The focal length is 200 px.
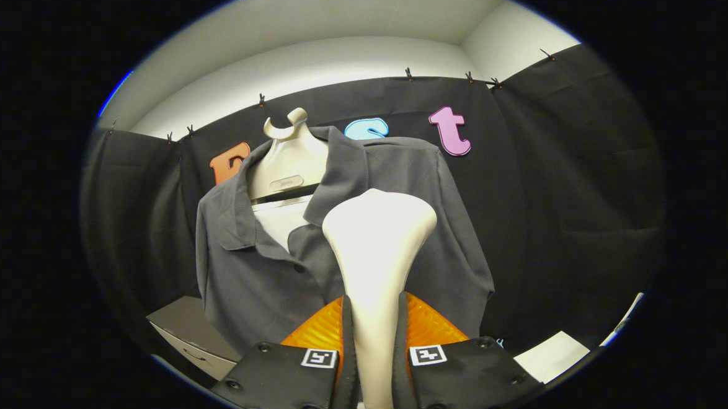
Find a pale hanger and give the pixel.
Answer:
(288, 158)

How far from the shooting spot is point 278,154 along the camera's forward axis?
26.9cm

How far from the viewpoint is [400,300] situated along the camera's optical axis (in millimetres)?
116

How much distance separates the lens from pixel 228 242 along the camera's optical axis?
23.0 centimetres

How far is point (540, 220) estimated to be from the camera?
73.3 centimetres

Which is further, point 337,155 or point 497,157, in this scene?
point 497,157

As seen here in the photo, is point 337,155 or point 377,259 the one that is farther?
point 337,155

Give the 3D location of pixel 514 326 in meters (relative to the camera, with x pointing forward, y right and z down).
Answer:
(0.708, 0.918, 0.867)

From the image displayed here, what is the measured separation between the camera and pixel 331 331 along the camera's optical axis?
0.08 meters

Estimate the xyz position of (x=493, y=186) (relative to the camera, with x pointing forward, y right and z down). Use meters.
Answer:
(0.874, 0.666, -0.112)

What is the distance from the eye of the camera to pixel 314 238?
231 millimetres

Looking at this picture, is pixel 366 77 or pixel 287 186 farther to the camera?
pixel 366 77

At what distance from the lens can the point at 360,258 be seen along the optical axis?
0.462 ft

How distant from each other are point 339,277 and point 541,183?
1.10 metres

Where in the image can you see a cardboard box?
(190, 338)

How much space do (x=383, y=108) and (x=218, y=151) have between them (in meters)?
0.94

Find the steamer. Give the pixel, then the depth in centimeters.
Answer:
(378,248), 14.3 centimeters

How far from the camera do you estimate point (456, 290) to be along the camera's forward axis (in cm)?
20.6

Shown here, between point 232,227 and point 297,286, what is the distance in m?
0.13

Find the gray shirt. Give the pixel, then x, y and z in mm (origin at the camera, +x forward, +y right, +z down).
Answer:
(251, 279), at (225, -157, 118)

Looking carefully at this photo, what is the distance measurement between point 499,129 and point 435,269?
3.768 ft
